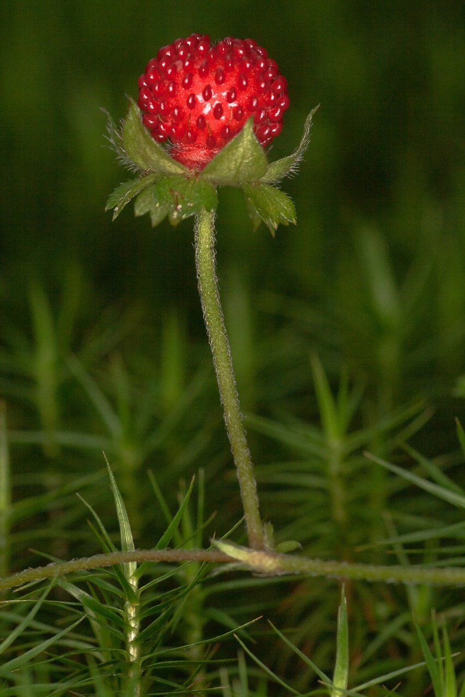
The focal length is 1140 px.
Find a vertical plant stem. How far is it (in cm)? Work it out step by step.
Location: (226, 373)
Edge pixels: (198, 214), (257, 549)
Span in pixels = sqrt((257 - 198)^2 + (549 - 214)^2) = 340 px
Real span: about 2.6 cm
Distance = focal length * real span / span in pixels = 1140 * 2.6 / 340 = 8.7 cm
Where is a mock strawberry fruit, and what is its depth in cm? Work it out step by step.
Location: (211, 96)
Edge pixels: (139, 107), (286, 83)
Span in pixels = sqrt((286 - 139)^2 + (107 - 83)^2) = 149 px
Real span: about 1.2 cm
Distance = focal length * real span / span in pixels = 1140 * 1.2 / 149 = 9.2 cm
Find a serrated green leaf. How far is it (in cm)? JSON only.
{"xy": [123, 524], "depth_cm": 9.0}
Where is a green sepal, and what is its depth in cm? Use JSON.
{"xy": [175, 199], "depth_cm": 8.5}
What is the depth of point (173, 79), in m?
0.089
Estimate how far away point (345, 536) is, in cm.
11.7
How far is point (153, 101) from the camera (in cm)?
9.0
